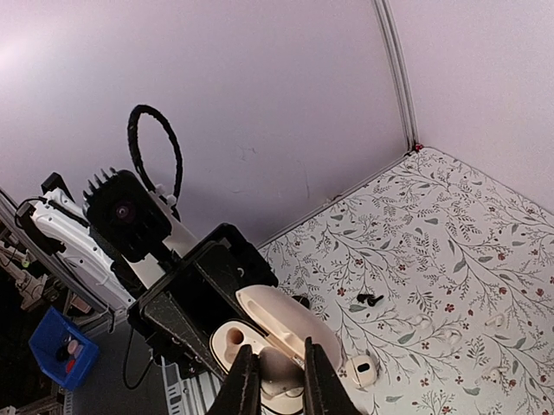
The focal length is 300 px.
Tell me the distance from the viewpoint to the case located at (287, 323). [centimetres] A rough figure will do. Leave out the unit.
10
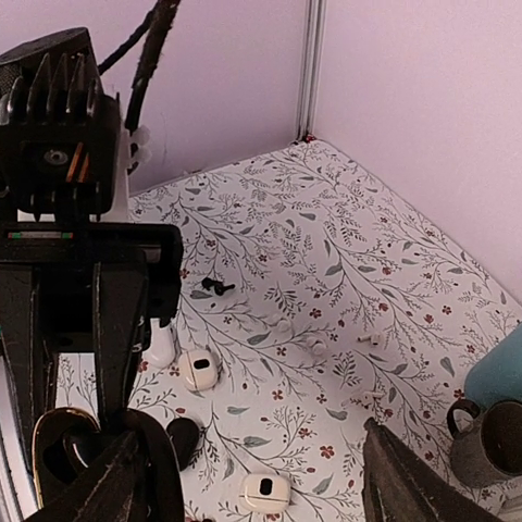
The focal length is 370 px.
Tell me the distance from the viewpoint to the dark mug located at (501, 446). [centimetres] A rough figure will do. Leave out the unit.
35
